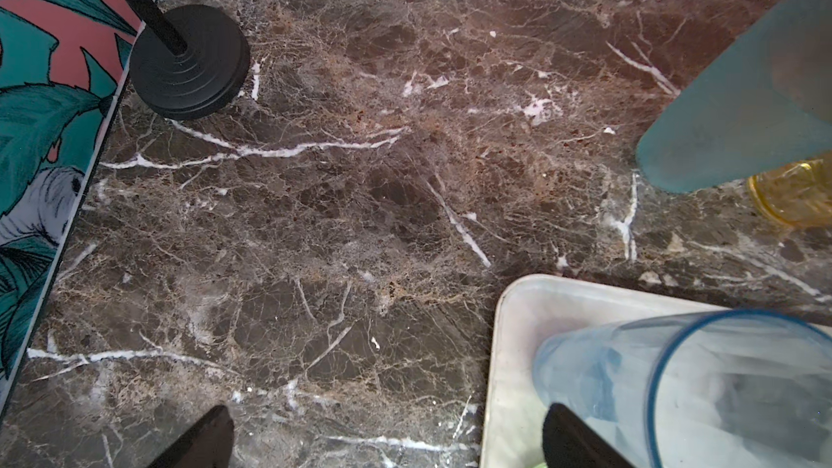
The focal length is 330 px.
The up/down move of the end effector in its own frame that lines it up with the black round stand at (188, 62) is 3 inches up.
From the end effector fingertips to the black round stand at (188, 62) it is 14 inches.
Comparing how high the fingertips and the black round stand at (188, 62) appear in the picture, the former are lower.
